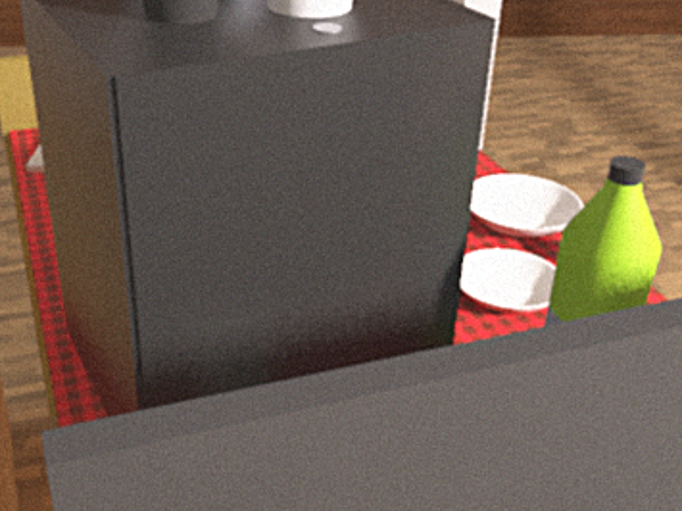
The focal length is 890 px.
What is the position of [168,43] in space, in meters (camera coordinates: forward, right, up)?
(0.695, -0.137, 0.169)

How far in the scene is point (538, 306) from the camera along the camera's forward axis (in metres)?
1.102

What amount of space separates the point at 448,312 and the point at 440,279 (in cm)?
4.7

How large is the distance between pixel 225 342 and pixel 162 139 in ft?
0.700

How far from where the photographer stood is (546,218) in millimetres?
1354

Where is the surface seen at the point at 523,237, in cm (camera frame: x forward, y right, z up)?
(130.9, 26.5, 2.7)

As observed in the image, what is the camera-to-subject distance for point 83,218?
2.672 feet

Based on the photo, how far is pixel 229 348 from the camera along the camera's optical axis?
0.802 metres

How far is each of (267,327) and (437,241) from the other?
0.188m

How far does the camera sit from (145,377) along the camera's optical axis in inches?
30.28

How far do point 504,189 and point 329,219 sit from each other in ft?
2.191

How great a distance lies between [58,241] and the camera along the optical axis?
3.186 feet

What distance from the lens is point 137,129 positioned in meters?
0.654

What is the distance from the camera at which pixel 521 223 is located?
133.5 cm
